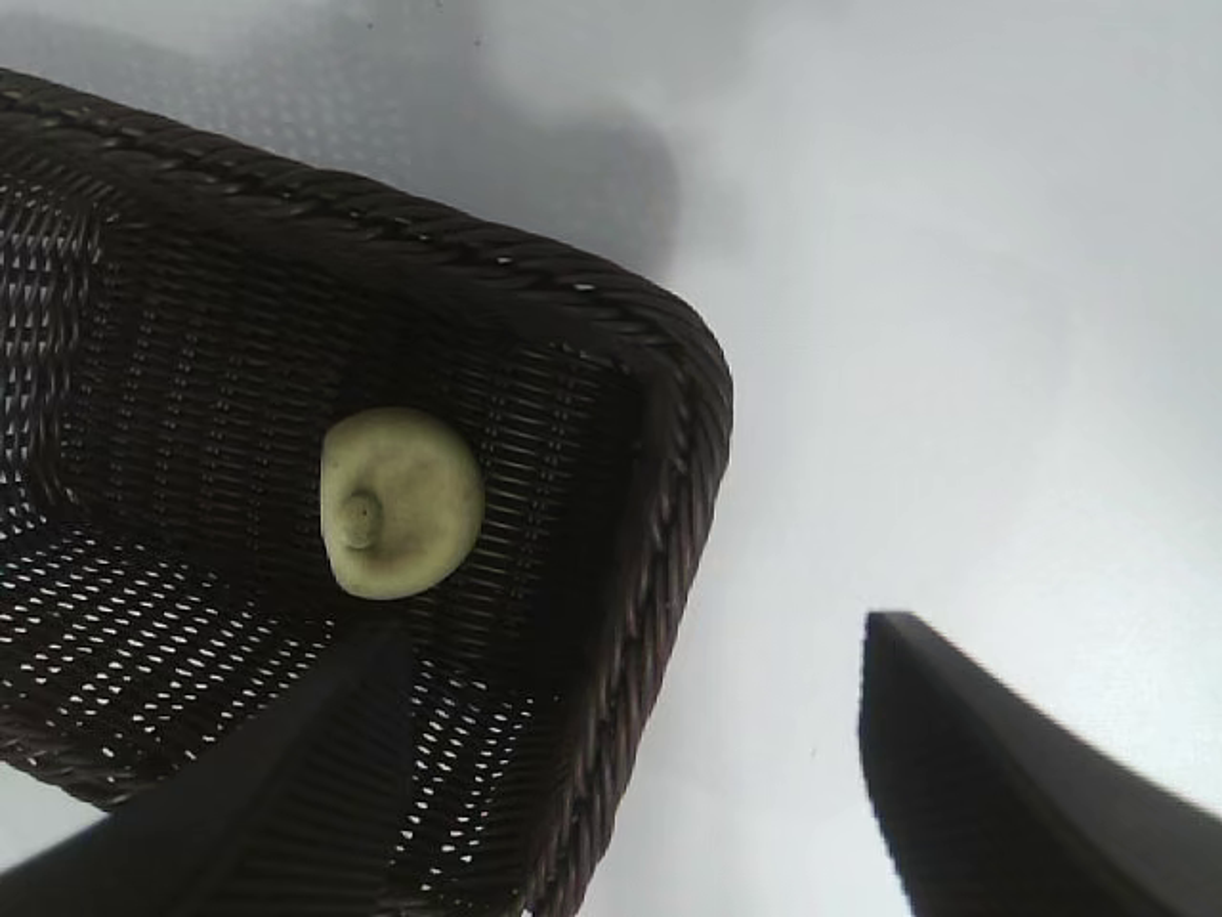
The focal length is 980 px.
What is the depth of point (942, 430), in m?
0.308
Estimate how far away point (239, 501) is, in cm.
34.7
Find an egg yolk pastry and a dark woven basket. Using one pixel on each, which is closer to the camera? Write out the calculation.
Egg yolk pastry: pixel (398, 503), depth ≈ 31.3 cm
Dark woven basket: pixel (669, 478), depth ≈ 21.8 cm
Depths: 21.8 < 31.3
Closer: dark woven basket
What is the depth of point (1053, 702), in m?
0.306
